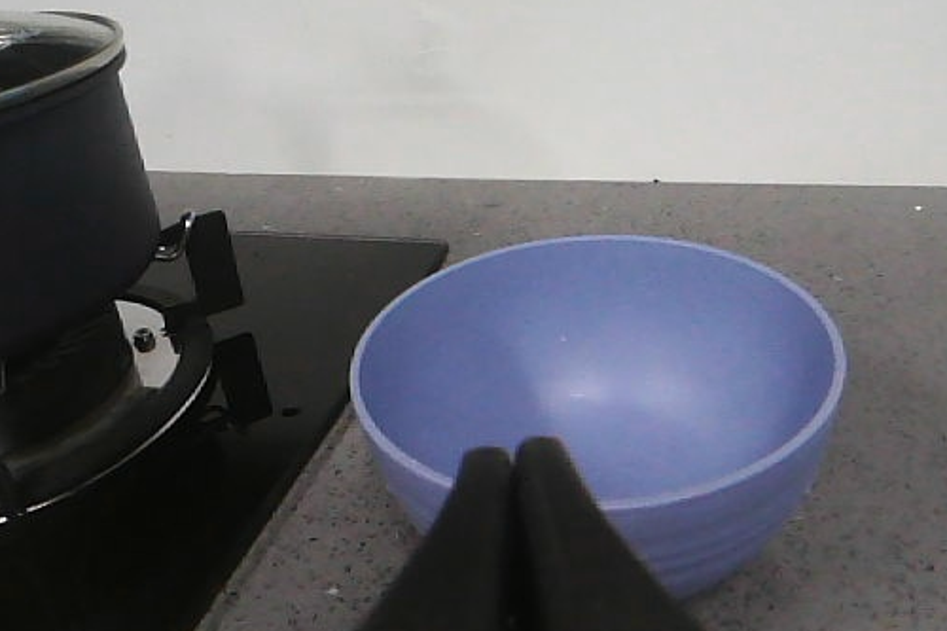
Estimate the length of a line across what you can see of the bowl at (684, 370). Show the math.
Physical size ≈ 14.3 cm
Opposite edges: (362, 336), (821, 454)
Apparent size = √((821 − 362)² + (454 − 336)²) = 474 px
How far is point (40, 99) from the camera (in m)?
0.304
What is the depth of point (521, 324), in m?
0.343
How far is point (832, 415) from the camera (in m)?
0.245
